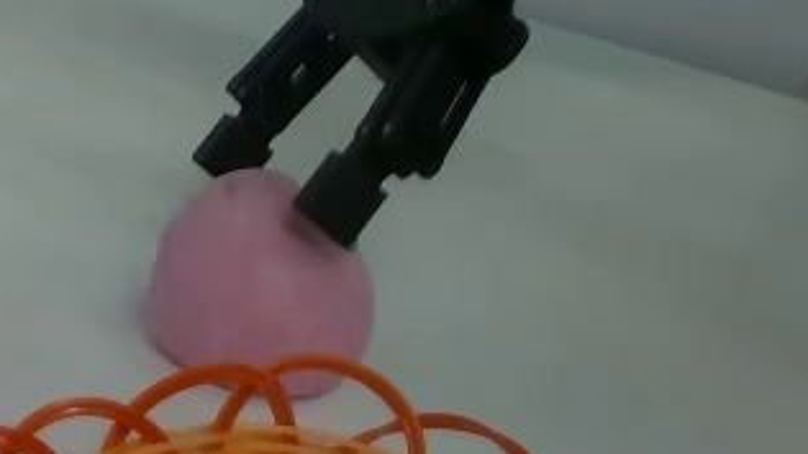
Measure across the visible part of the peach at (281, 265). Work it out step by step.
True size ≈ 5.9 cm
Opposite edges: (155, 272), (365, 262)
Size in pixels = √((365 − 155)² + (272 − 262)²) = 210 px
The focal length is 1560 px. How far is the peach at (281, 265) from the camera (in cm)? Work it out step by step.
Distance = focal length × true size ÷ size in pixels = 1560 × 5.9 ÷ 210 = 43.8 cm
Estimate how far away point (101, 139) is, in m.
0.601
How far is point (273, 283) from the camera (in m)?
0.417
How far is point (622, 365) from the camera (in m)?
0.507
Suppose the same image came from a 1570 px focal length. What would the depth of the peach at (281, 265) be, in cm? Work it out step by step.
Distance = focal length × true size ÷ size in pixels = 1570 × 5.9 ÷ 210 = 44.1 cm
